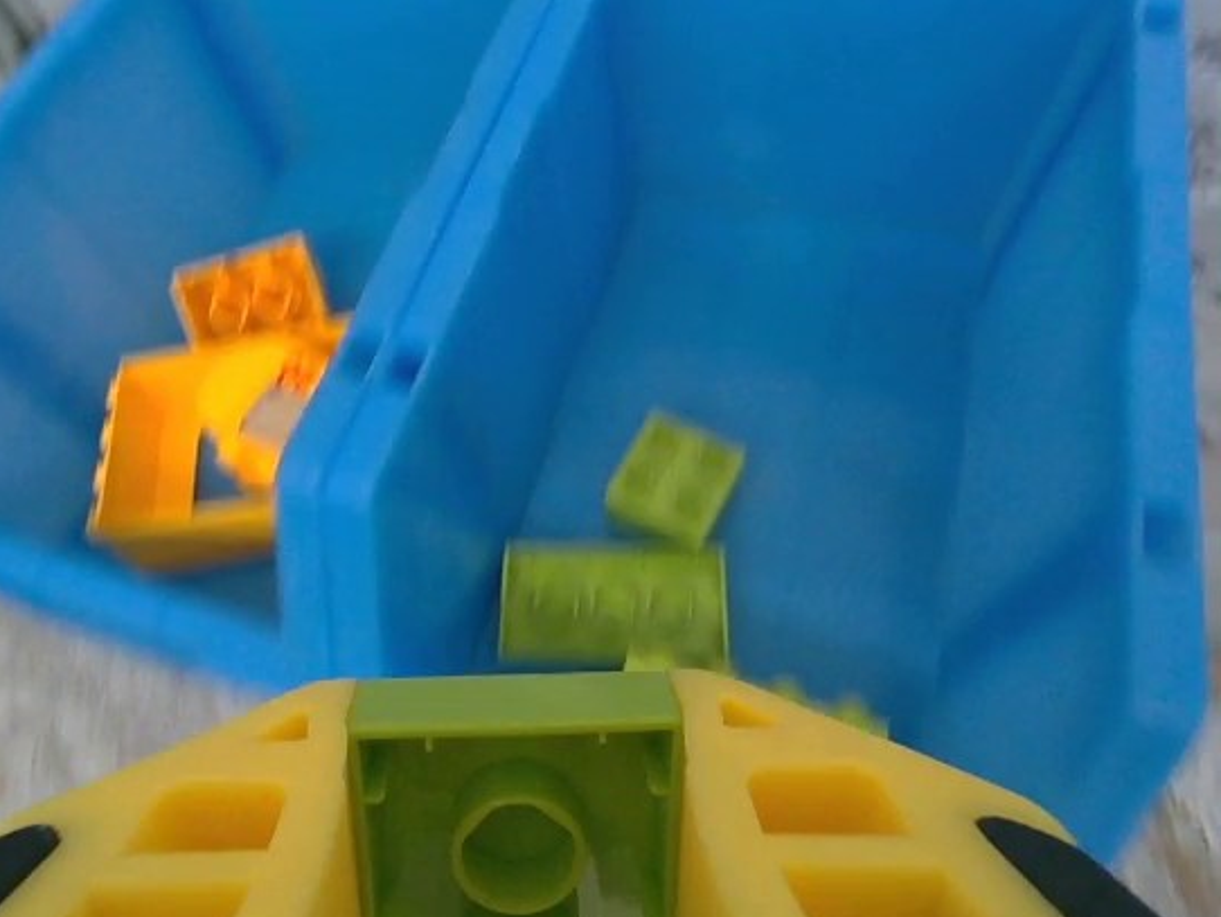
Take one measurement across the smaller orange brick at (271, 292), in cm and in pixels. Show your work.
Actual size ~ 5.0 cm
Edges: (182, 319), (320, 278)
Apparent size = sqrt((320 - 182)**2 + (319 - 278)**2) = 144 px
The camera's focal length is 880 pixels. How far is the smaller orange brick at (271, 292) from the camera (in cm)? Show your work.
Depth = focal length * actual size / apparent size = 880 * 5.0 / 144 = 30.6 cm
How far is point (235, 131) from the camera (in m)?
0.346
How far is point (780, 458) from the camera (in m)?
0.279
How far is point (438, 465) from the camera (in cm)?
20.6
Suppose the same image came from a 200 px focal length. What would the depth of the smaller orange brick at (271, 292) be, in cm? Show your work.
Depth = focal length * actual size / apparent size = 200 * 5.0 / 144 = 6.9 cm
